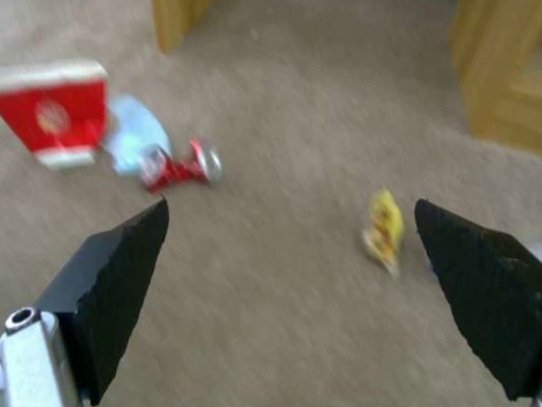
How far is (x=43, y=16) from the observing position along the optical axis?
0.72 metres

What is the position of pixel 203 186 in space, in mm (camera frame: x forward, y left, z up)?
(476, 108, 20)

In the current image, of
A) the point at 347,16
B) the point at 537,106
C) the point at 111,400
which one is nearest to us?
the point at 111,400

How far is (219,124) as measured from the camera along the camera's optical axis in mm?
562

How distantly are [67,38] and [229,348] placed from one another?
670 millimetres

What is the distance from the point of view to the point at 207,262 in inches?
15.88

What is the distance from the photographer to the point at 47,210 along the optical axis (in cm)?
42.2

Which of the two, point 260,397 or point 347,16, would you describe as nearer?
point 260,397

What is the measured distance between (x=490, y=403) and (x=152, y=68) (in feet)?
2.32

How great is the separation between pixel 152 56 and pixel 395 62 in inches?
23.05

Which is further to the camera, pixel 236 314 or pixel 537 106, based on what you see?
pixel 537 106

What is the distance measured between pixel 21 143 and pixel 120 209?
0.22m

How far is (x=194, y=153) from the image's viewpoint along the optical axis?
1.587 feet

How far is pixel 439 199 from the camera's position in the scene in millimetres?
511

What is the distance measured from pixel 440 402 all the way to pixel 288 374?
0.17 metres

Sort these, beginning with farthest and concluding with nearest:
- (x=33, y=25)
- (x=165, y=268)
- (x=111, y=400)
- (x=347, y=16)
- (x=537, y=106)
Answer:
(x=347, y=16) > (x=33, y=25) > (x=537, y=106) > (x=165, y=268) > (x=111, y=400)

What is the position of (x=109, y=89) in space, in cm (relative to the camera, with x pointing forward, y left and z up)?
(58.9, 31.9, 16.8)

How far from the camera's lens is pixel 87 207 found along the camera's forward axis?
43.1cm

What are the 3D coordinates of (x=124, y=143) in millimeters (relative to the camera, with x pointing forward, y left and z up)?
(487, 240, 73)

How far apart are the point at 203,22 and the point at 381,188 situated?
56.0 centimetres

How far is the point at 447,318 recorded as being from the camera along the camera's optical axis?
39.1 cm

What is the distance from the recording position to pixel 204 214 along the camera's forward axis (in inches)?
17.54

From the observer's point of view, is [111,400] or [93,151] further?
[93,151]
